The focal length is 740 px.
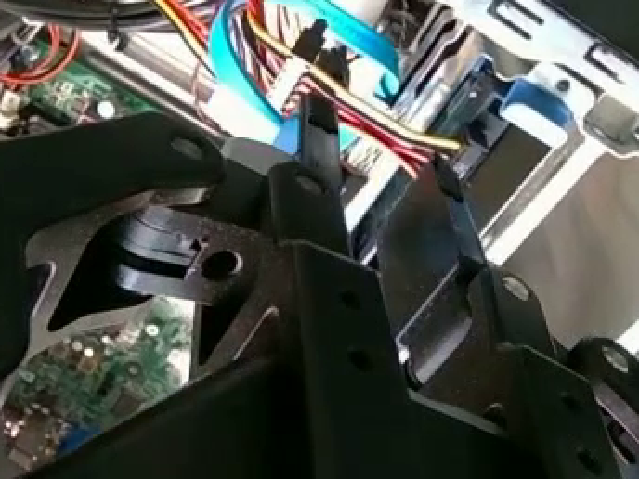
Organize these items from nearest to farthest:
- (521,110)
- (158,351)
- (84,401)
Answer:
(521,110)
(158,351)
(84,401)

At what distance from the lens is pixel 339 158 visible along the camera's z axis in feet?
0.434

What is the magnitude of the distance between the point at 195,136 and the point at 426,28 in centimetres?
18.1

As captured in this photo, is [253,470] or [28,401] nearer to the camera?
[253,470]

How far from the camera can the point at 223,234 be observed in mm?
110

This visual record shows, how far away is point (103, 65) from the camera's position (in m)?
0.345

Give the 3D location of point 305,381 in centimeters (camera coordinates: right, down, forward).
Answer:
(-0.1, 1.5, 7.8)

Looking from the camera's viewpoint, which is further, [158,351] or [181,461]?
[158,351]

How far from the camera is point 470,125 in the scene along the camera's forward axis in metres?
0.186

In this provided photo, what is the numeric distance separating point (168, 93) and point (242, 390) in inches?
11.30

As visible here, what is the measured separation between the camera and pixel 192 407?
0.254ft

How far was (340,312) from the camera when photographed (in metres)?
0.089

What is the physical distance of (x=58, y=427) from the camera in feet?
1.503

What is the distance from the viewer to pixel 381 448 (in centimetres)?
7.4

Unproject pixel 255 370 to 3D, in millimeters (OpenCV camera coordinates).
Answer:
(-7, 15, 86)

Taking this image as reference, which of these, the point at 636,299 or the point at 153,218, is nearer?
the point at 153,218

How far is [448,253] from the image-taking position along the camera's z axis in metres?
0.136

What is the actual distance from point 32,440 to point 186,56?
0.852ft

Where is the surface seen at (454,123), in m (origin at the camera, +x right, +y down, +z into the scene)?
(0.035, -0.030, 0.190)

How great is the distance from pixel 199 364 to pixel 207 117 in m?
0.249

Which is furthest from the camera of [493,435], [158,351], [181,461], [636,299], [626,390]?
[158,351]

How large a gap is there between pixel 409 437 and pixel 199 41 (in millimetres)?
214

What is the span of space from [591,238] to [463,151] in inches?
5.10
